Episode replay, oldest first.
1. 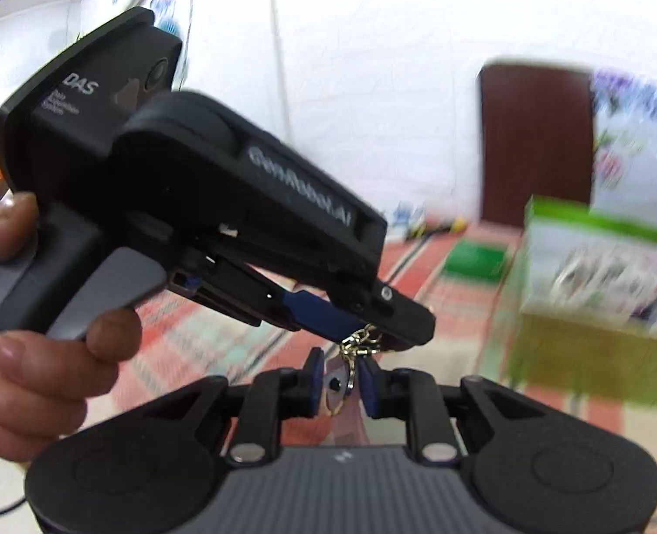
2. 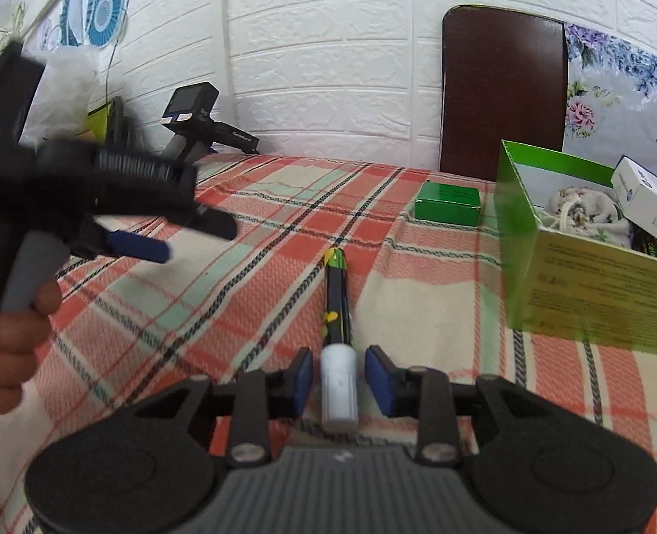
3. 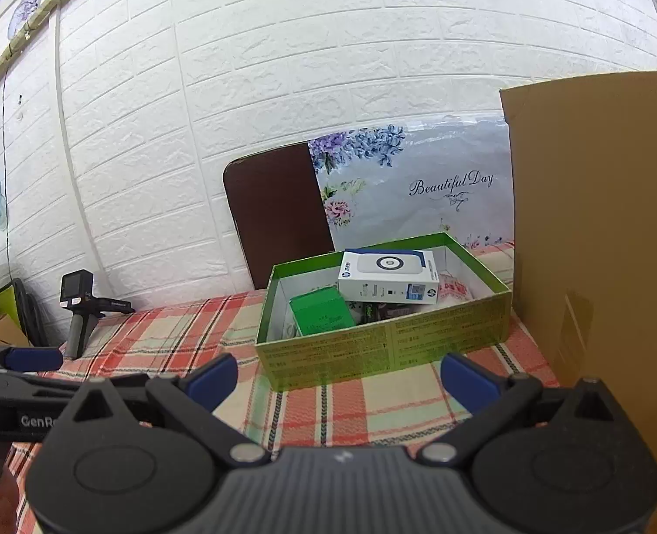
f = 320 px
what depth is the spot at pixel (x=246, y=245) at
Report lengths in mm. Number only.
602
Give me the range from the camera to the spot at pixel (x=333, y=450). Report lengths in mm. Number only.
55
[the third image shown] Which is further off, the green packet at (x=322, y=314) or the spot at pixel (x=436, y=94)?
spot at pixel (x=436, y=94)
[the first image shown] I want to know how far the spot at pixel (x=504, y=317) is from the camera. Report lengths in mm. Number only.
251
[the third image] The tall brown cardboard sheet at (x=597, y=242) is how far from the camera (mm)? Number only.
172
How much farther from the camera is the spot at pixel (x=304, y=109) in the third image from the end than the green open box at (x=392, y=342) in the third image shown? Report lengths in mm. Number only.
253
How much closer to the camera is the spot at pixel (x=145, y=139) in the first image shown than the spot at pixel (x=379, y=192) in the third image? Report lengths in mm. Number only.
490
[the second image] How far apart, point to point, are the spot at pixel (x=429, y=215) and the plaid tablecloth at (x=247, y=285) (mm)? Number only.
170
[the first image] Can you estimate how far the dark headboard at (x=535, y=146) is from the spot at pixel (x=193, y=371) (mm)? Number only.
484
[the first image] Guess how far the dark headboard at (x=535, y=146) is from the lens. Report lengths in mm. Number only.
358
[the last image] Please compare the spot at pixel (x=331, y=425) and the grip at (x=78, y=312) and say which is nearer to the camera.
spot at pixel (x=331, y=425)
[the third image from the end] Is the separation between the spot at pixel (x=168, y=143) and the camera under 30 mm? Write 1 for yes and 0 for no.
0
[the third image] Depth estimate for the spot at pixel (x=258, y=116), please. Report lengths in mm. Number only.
532
